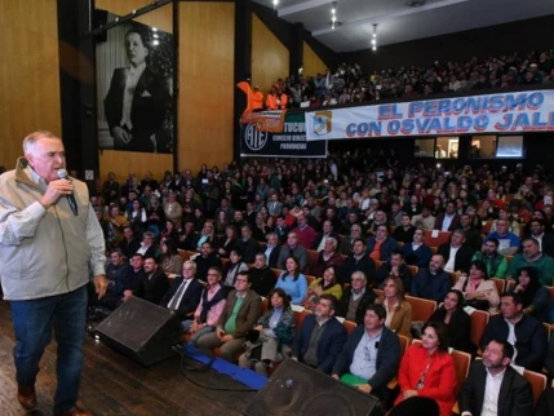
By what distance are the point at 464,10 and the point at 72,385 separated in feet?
39.5

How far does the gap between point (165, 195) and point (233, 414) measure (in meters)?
6.13

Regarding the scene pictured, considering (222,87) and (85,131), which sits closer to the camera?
(85,131)

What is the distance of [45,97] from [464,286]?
25.0 ft

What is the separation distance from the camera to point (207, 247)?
5059 millimetres

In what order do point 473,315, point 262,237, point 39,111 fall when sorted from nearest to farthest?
1. point 473,315
2. point 262,237
3. point 39,111

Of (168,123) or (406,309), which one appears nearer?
(406,309)

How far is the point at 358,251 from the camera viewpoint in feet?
15.3

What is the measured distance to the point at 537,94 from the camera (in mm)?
6608

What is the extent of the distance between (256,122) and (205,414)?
9.40 m

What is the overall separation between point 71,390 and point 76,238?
69 cm

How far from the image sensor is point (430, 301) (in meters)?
3.57

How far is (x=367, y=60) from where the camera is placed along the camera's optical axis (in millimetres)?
13897

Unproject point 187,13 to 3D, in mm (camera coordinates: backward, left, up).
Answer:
(-10702, 2122, 4603)

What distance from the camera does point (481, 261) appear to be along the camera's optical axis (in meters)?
3.95

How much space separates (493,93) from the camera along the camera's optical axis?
700 cm

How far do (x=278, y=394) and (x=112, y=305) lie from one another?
9.50ft

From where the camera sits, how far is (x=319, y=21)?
12924 millimetres

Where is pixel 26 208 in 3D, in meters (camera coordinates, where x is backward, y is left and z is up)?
(-1.65, 0.94, 0.00)

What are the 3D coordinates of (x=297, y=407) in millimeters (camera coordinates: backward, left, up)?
(-1884, -88, -861)

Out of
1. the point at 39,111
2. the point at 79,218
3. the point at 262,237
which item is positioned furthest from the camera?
the point at 39,111

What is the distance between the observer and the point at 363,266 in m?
4.51

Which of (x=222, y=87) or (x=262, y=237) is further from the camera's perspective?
(x=222, y=87)
